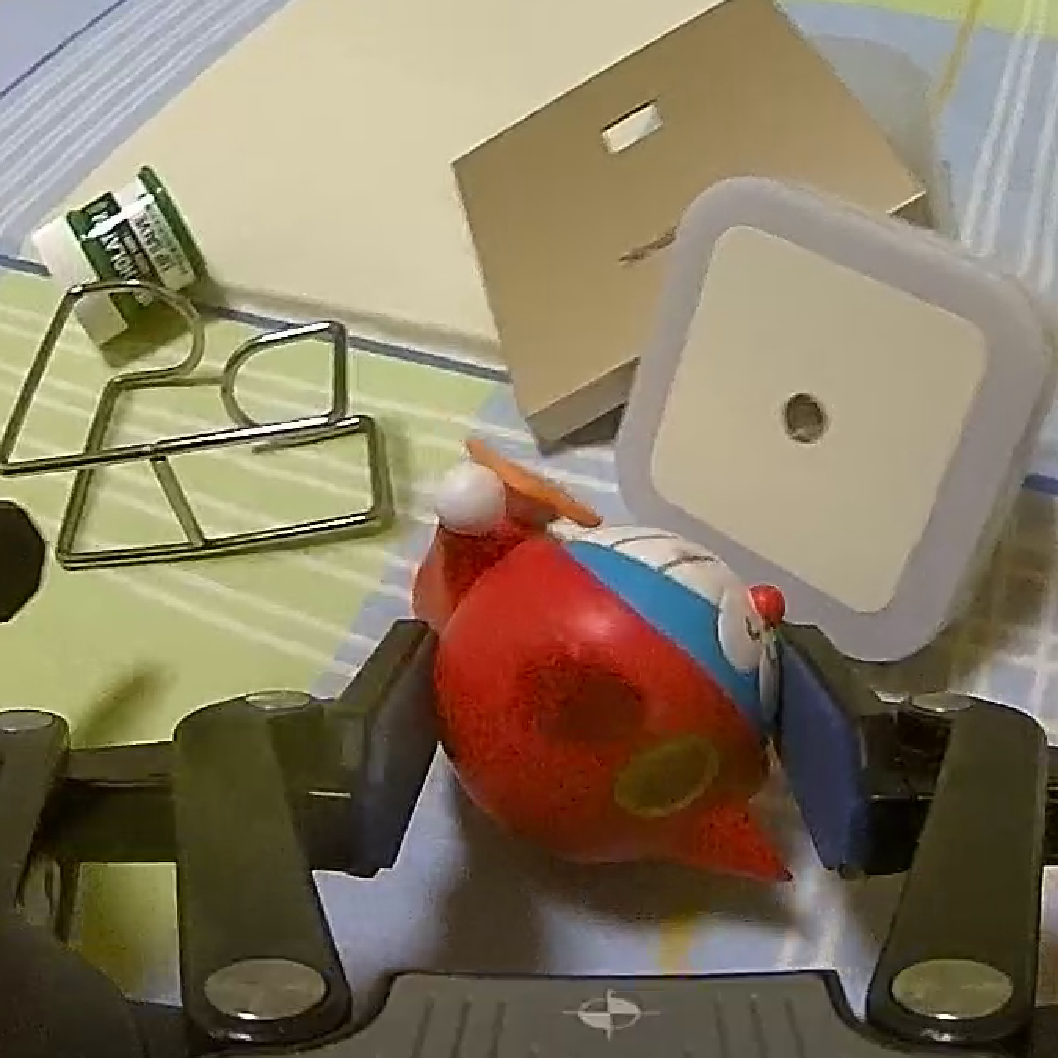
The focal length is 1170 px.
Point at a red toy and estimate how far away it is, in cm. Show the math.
Location: (605, 662)
Edges: (538, 842), (680, 540)
Apparent size = √((680 − 538)² + (842 − 540)²) = 334 px
Physical size ≈ 3.6 cm
Depth = focal length × physical size ÷ apparent size = 1170 × 3.6 ÷ 334 = 12.6 cm
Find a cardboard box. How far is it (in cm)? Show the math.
Location: (571, 202)
Edges: (492, 312), (847, 87)
Apparent size = √((847 − 492)² + (312 − 87)²) = 420 px
Physical size ≈ 8.6 cm
Depth = focal length × physical size ÷ apparent size = 1170 × 8.6 ÷ 420 = 24.0 cm
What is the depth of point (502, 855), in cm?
16.3
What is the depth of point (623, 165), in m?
0.246
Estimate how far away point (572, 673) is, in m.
0.115
